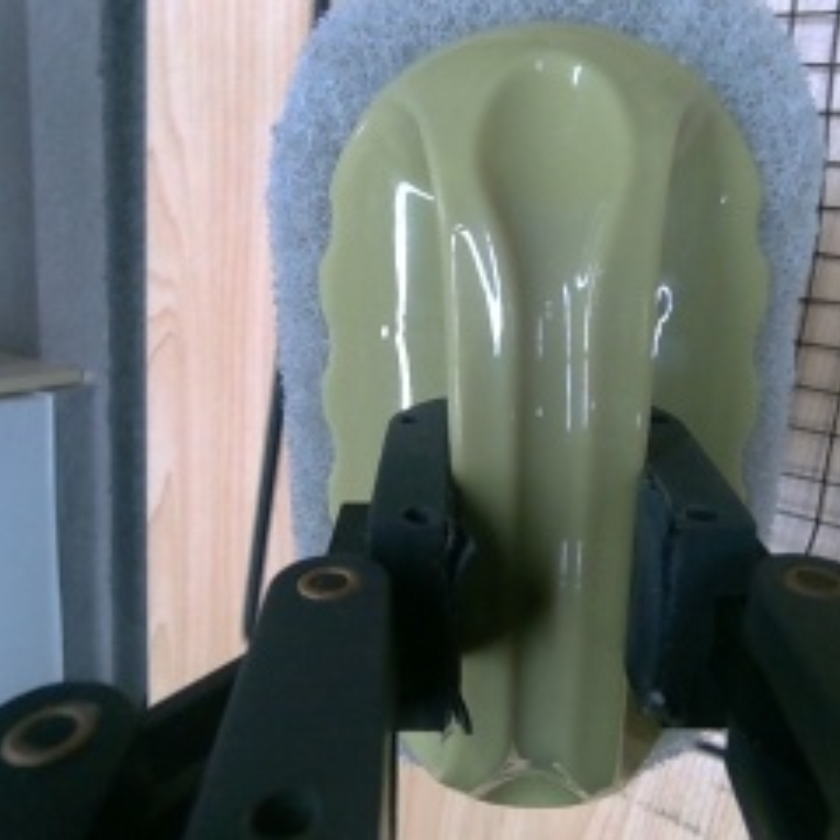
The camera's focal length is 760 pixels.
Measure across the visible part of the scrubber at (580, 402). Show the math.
Actual span ~ 7.6 cm
Opposite edges: (288, 402), (785, 402)
Apparent span = 785 - 288 = 497 px
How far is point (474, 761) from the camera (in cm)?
9.2
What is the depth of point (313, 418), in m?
0.120
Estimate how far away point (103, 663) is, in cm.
141.9
